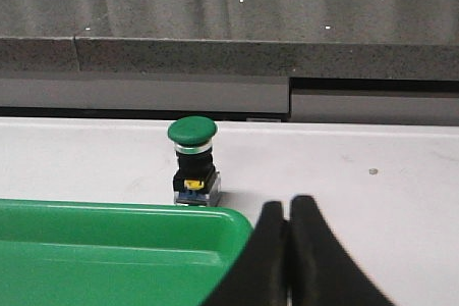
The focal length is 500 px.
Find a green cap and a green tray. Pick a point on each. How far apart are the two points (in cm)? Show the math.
Green cap: pixel (190, 131), depth ≈ 38.7 cm
Green tray: pixel (64, 278), depth ≈ 35.3 cm
Offset across the image ≈ 12.9 cm
Depth offset = 38.7 - 35.3 = 3.4 cm
Total distance = sqrt(offset across the image^2 + depth offset^2) = sqrt(12.9^2 + 3.4^2) = 13.3 cm
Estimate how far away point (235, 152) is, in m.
0.504
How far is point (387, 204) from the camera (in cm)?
42.7
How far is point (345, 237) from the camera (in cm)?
39.2
